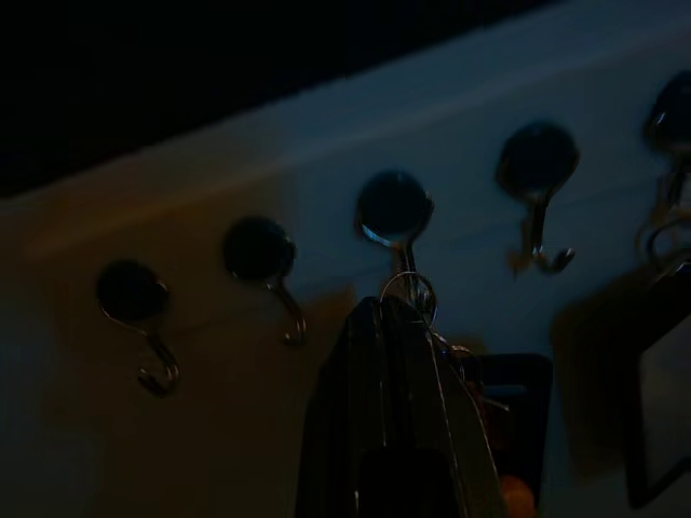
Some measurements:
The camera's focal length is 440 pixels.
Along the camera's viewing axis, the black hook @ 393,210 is 11.9 centimetres out.
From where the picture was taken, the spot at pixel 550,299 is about 14.2 centimetres away.
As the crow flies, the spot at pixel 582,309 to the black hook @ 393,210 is 7.7 centimetres.
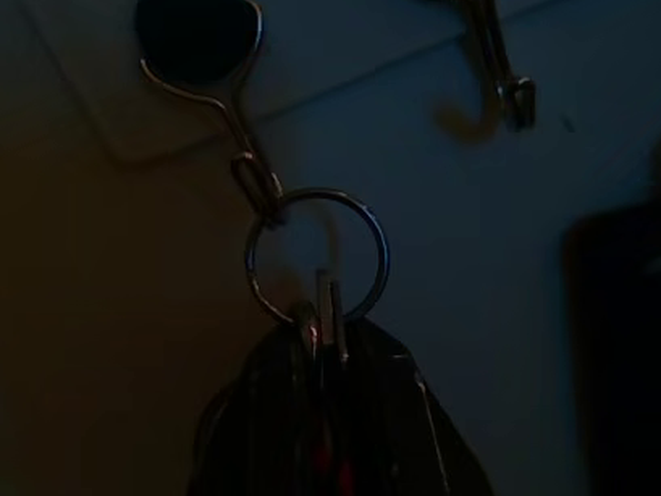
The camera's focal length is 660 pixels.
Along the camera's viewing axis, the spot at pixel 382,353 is 9.3 centimetres out.
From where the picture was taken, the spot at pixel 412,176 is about 11.7 centimetres away.
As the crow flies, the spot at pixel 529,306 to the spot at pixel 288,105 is 5.9 centimetres.
